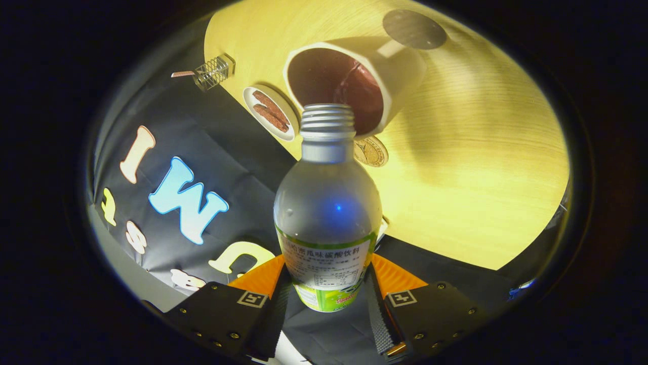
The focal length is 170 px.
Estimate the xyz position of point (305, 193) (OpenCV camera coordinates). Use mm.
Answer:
(-11, 3, 77)

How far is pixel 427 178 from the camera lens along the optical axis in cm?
26.9

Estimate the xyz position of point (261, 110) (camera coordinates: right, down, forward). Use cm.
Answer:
(-19.5, -26.1, 40.1)

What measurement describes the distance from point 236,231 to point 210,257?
22.9 cm

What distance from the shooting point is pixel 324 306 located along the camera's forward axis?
0.375 feet

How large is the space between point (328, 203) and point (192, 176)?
740mm

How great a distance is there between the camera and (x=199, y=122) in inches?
19.52

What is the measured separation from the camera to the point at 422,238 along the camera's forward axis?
45.1 centimetres

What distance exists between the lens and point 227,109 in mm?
539

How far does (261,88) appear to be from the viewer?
29.0 cm

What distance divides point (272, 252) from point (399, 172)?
0.681 meters

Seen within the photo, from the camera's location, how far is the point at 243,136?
0.599 meters

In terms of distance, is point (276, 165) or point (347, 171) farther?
point (276, 165)

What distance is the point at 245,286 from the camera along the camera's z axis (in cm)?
8.0

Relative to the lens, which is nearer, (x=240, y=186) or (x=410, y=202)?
(x=410, y=202)

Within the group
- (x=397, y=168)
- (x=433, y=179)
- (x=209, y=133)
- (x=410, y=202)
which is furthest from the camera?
(x=209, y=133)

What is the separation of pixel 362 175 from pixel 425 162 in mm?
222
